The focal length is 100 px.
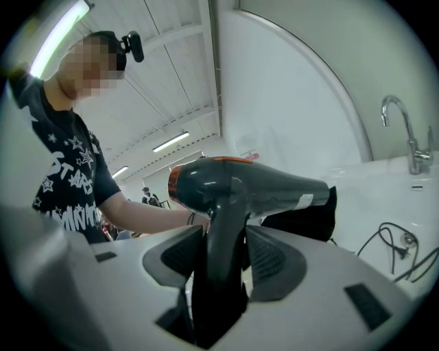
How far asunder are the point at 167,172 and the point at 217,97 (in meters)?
3.645

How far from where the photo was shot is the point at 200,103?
2302 millimetres

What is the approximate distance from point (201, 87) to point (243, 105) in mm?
1242

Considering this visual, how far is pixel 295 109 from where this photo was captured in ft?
1.800

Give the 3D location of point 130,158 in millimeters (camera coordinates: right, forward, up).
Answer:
(-3190, 2888, 521)

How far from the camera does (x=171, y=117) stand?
7.658 ft

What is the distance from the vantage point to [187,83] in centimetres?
156.8

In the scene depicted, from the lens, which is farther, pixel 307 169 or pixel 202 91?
pixel 202 91

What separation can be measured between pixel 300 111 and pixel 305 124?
0.086 metres

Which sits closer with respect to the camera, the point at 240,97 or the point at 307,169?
the point at 307,169

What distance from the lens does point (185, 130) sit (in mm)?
3210

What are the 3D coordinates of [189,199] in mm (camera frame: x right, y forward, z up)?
(-34, 103, -27)

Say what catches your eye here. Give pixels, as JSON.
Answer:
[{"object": "handle", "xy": [222, 234]}, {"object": "barrel", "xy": [253, 186]}]

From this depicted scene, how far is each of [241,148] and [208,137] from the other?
3.699 metres

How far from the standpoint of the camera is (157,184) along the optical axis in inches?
166.28

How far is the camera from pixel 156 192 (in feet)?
13.722

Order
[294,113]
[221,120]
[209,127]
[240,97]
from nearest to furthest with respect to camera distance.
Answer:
[294,113] < [240,97] < [221,120] < [209,127]

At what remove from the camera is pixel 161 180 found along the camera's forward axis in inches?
167.23
